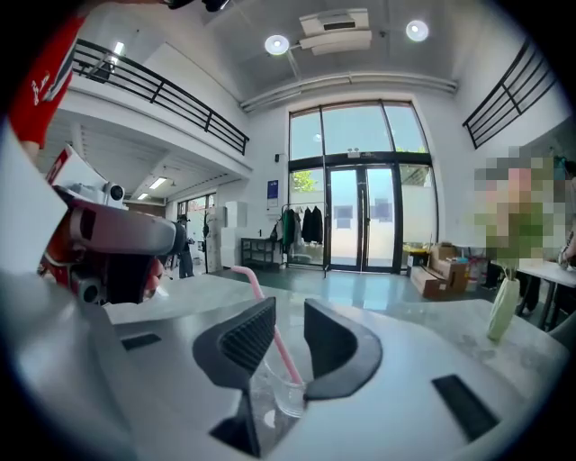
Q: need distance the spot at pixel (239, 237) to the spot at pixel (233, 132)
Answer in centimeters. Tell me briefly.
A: Just about 281cm.
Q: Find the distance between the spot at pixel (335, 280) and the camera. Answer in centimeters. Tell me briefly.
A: Depth: 242cm.
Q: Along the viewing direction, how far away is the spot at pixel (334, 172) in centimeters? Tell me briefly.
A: About 293cm from the camera.
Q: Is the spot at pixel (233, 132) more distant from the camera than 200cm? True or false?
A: true
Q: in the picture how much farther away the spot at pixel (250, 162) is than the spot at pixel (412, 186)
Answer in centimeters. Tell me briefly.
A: It's 107cm farther away.
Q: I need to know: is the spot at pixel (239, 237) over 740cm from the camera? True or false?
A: false
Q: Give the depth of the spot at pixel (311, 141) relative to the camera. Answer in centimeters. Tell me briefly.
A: That's 307cm.
